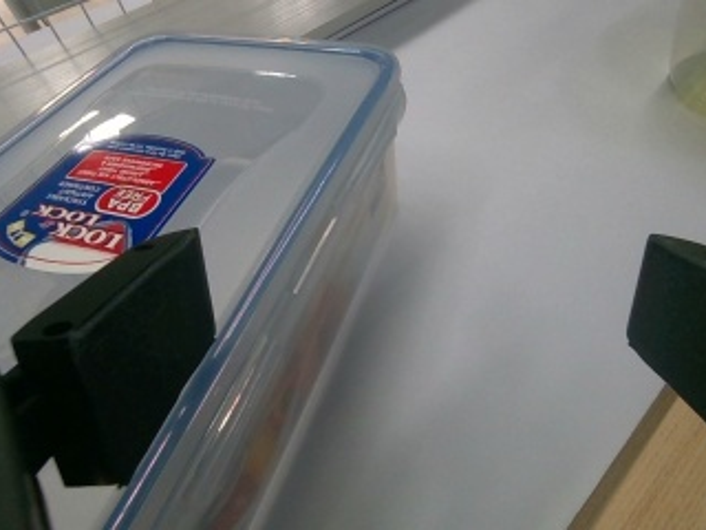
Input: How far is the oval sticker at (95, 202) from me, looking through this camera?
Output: About 14.1 centimeters.
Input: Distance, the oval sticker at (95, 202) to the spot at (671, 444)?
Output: About 18.8 centimeters.
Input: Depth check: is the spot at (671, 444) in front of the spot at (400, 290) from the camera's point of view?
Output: Yes.
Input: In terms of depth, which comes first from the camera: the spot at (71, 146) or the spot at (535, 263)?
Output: The spot at (71, 146).
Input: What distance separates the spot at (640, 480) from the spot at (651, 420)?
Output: About 2.0 centimeters.
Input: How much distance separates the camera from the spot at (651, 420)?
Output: About 14.7 centimeters.
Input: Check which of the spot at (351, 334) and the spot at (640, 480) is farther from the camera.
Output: The spot at (351, 334).
